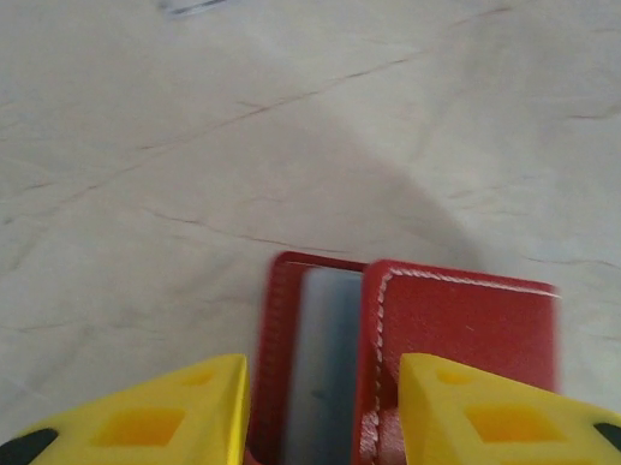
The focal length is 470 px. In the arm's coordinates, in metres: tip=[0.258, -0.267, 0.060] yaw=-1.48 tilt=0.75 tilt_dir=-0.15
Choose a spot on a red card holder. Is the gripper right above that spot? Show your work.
Red card holder: pixel (488, 322)
Where the gripper would land: (301, 369)
Offset right in the picture: about 0.040 m
Offset up in the picture: about 0.011 m
Picture right, in the arm's axes = (cos(yaw), sin(yaw)) = (cos(-1.48), sin(-1.48)) = (0.091, -0.996)
Picture up, in the arm's axes = (-sin(yaw), cos(yaw)) = (0.996, 0.091)
Move = offset right * picture right + offset up * picture up = 0.040 * (0.091, -0.996) + 0.011 * (0.996, 0.091) = (0.015, -0.039) m
Goal = tip + move = (0.258, -0.267) + (0.015, -0.039) = (0.273, -0.306) m
Length of the move = sqrt(0.015^2 + (-0.039)^2) = 0.042 m
Lined up (within 0.02 m)? 0.042 >= 0.02, so no
